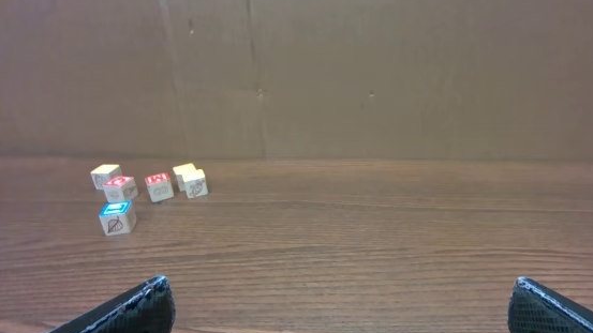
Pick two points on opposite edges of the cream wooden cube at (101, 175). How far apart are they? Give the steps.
Real span ≈ 4.2 cm
Endpoints: (93, 182), (116, 165)
Span in pixels = √((116 − 93)² + (182 − 165)²) = 29 px
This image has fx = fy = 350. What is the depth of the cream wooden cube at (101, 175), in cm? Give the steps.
Distance from the camera = focal length × real span / span in pixels = 350 × 4.2 / 29 = 50.7 cm
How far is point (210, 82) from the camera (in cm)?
59.9
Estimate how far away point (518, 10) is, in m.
0.52
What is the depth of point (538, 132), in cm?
60.3
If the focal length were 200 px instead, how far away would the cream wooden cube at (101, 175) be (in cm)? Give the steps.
Distance from the camera = focal length × real span / span in pixels = 200 × 4.2 / 29 = 29.0 cm
